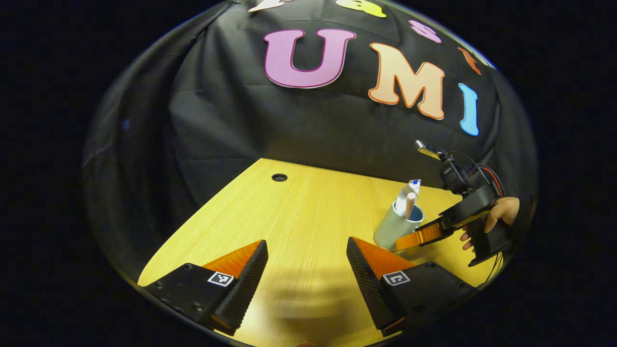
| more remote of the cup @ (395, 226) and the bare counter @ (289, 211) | the bare counter |
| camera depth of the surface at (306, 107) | 18.4 in |
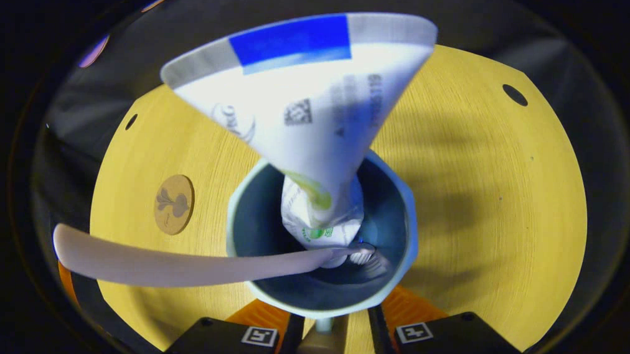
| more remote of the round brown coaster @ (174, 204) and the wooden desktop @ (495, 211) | the round brown coaster |
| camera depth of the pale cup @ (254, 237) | 3.8 in |
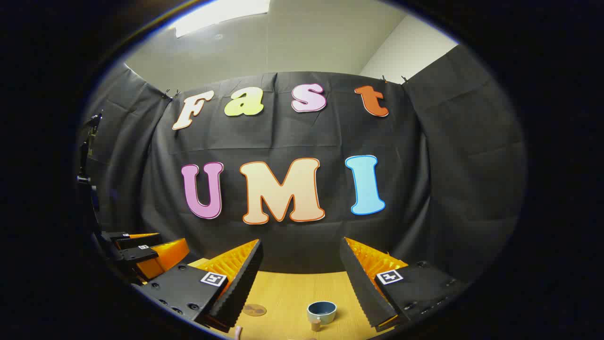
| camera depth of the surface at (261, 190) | 24.4 in |
